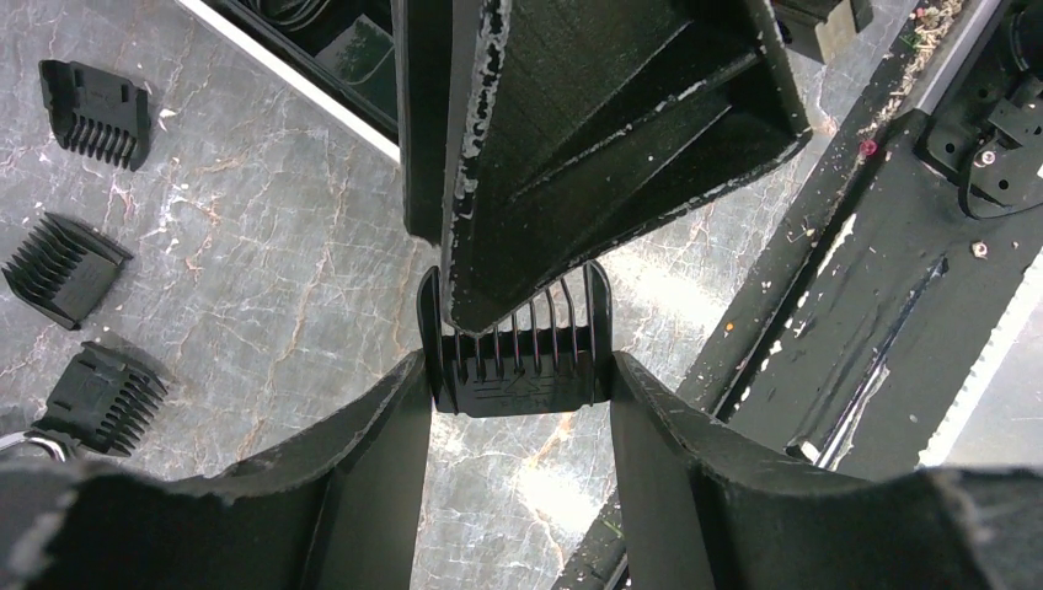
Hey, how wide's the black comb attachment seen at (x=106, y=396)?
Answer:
The physical width of the black comb attachment seen at (x=106, y=396) comes out to 50 mm.
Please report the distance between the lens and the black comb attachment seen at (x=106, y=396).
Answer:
Seen from the camera, the black comb attachment seen at (x=106, y=396) lies at a depth of 279 mm.
